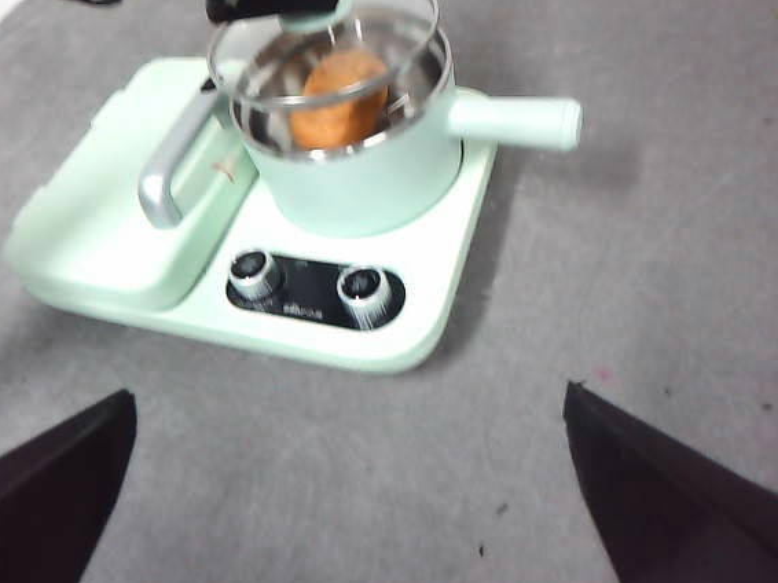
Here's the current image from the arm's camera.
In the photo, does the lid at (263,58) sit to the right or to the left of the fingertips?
left
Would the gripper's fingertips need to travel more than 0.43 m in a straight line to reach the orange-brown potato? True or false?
false
